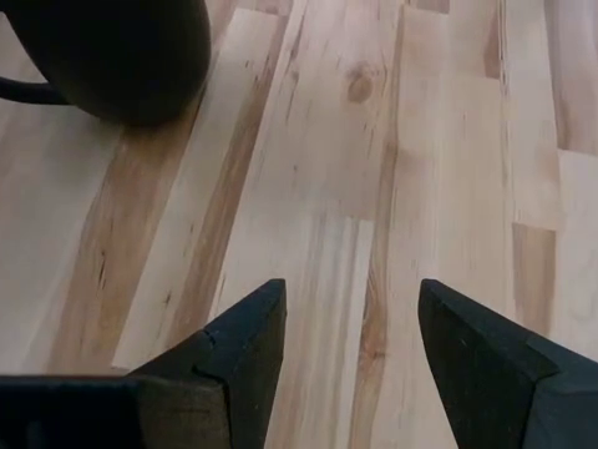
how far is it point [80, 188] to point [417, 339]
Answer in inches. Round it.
9 in

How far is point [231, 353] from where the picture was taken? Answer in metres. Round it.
0.07 m

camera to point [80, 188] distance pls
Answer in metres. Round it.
0.26 m

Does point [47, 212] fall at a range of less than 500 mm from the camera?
Yes

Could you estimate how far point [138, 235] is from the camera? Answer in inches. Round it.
10 in

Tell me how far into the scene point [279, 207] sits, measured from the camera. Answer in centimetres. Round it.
26 cm

